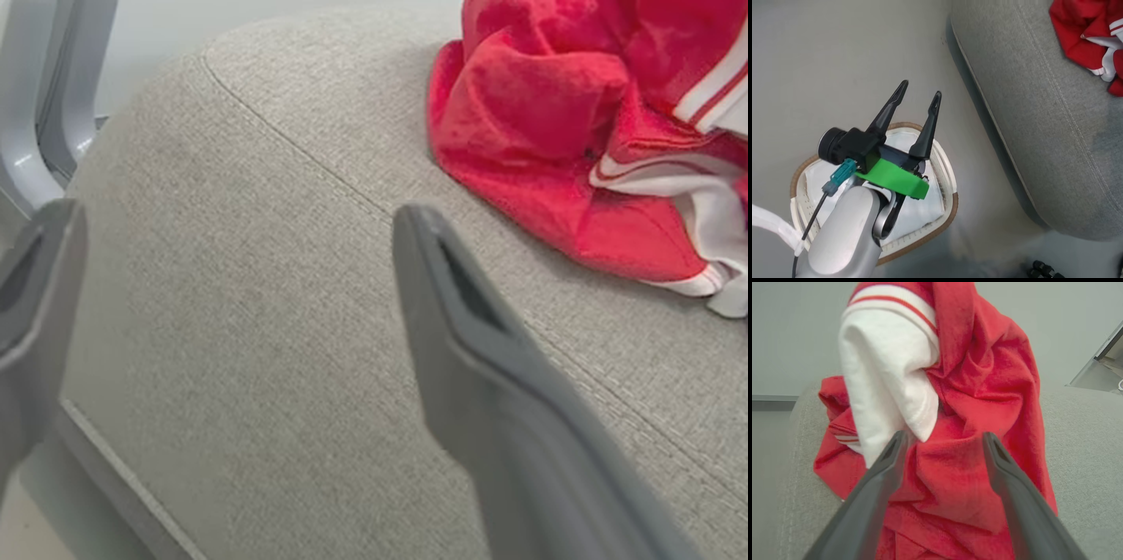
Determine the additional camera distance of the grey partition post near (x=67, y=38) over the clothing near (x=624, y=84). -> The grey partition post near (x=67, y=38) sits 305 mm further back.
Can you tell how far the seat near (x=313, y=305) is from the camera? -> Somewhere near 338 mm.
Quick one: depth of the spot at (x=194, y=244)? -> About 358 mm.
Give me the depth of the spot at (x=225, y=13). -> 785 mm.
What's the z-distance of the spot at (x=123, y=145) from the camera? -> That's 383 mm.
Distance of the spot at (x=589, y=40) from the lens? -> It's 338 mm away.
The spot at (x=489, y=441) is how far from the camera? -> About 82 mm.
